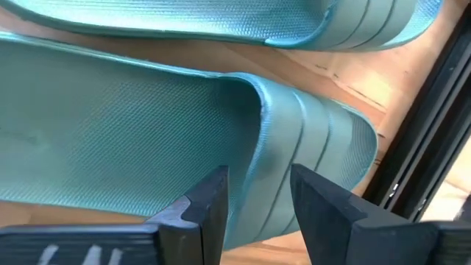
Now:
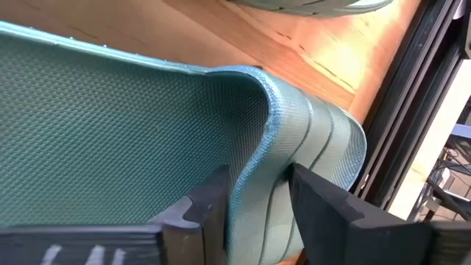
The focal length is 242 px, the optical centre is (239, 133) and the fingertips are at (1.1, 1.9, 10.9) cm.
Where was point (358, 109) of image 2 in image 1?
[389, 125]
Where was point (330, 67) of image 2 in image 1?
[361, 90]
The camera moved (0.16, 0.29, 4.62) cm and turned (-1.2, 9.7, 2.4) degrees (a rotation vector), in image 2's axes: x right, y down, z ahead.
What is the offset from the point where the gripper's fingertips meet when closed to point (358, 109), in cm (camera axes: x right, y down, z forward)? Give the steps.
Match in image 1: (389, 125)
Lens distortion: small, but there's too little parallax to triangulate reliably
Estimated depth: about 20.5 cm
Right of the camera = (x - centre x) * depth / focal length = (358 - 239) * 20.5 / 242 = 10.1 cm
Down from the camera = (y - centre y) * depth / focal length = (109 - 133) * 20.5 / 242 = -2.0 cm
Offset = (right, down, depth) - fingertips = (10.1, -2.0, 20.5) - (1.1, 1.9, 10.9) = (9.0, -3.9, 9.6) cm
Between the fingers? no
